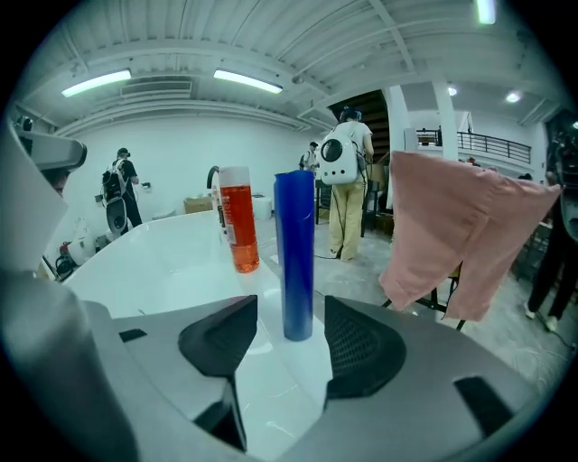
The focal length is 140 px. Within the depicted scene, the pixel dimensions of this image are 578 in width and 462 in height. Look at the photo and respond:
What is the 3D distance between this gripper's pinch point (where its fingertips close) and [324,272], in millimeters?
1135

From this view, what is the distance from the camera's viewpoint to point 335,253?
1.384m

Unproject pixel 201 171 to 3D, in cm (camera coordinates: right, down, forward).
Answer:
(-196.5, -123.2, 254.9)

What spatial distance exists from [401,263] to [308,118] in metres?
3.991

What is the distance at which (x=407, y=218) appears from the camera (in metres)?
0.410

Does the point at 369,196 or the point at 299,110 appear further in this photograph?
the point at 299,110

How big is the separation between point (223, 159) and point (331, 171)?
2813 mm

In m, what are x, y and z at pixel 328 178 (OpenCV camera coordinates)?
(0.299, -0.412, 1.069)

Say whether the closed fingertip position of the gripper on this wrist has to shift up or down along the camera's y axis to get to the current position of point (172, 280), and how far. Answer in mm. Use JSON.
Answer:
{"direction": "down", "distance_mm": 355}

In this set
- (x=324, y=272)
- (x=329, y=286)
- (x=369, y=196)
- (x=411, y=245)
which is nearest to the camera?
(x=411, y=245)

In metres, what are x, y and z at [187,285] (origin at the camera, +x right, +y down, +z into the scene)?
(-0.747, 0.412, 0.797)

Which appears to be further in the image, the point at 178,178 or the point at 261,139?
the point at 261,139

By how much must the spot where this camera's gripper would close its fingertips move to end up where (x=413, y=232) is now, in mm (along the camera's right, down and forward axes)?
(445, -38, 292)

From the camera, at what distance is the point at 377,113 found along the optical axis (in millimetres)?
2186

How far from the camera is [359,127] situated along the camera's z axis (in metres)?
0.995

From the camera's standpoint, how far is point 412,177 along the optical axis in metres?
0.317

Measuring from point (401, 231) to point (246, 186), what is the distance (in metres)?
0.576

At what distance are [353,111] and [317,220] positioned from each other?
187.9cm

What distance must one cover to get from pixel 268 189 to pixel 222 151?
1549mm

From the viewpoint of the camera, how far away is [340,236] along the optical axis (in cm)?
136.3

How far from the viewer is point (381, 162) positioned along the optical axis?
80.64 inches

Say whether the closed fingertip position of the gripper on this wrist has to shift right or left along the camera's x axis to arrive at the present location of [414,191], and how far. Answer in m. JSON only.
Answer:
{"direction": "right", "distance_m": 0.389}

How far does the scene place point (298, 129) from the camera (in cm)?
361.0

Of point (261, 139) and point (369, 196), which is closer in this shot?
point (369, 196)

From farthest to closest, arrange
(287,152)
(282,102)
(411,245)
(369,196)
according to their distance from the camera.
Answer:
(287,152) → (282,102) → (369,196) → (411,245)

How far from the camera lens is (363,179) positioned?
1.065 meters

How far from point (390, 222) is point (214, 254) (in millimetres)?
2409
